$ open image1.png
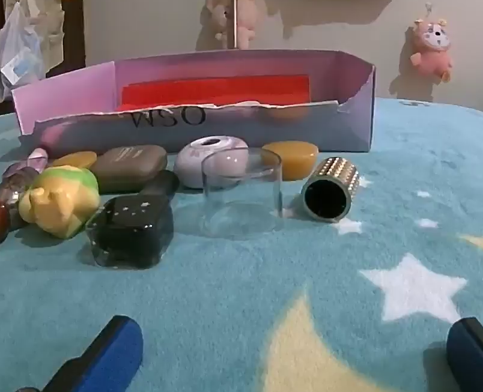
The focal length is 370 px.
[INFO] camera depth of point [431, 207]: 18.6 centimetres
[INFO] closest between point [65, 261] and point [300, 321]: Point [300, 321]
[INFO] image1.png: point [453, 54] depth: 121.8 centimetres
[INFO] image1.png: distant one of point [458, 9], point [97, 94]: Point [458, 9]
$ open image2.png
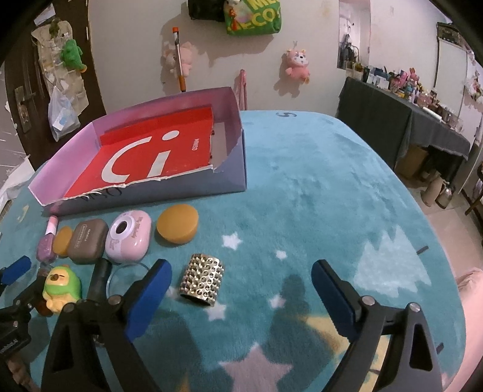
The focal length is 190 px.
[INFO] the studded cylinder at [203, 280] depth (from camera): 10.4 centimetres
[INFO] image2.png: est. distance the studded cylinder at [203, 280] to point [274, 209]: 9.6 centimetres
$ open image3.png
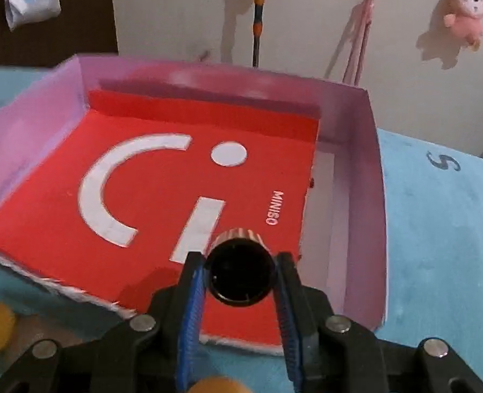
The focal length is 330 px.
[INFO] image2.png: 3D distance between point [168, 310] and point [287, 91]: 138.6 centimetres
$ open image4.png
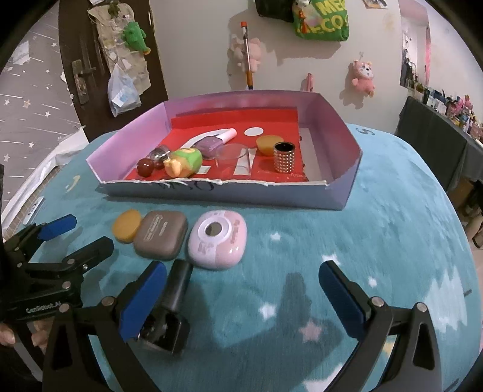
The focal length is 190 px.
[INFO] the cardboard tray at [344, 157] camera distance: 16.0 centimetres
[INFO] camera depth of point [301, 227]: 16.0 centimetres
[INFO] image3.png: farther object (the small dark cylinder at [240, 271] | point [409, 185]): Point [409, 185]
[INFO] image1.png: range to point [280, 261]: 15.1 centimetres
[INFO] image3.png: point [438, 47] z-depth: 98.7 centimetres
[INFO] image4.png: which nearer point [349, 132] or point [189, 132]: Point [349, 132]
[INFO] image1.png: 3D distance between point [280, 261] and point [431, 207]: 9.8 centimetres
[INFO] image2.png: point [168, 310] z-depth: 10.7 centimetres
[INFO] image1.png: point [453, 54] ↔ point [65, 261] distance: 152.5 centimetres
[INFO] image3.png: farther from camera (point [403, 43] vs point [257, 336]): Point [403, 43]
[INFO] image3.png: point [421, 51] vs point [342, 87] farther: Point [421, 51]
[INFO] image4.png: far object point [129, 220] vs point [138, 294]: Point [129, 220]
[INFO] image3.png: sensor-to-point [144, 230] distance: 23.8 centimetres
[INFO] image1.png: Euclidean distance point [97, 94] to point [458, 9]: 137.9 centimetres
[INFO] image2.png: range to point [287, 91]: 115.4 centimetres
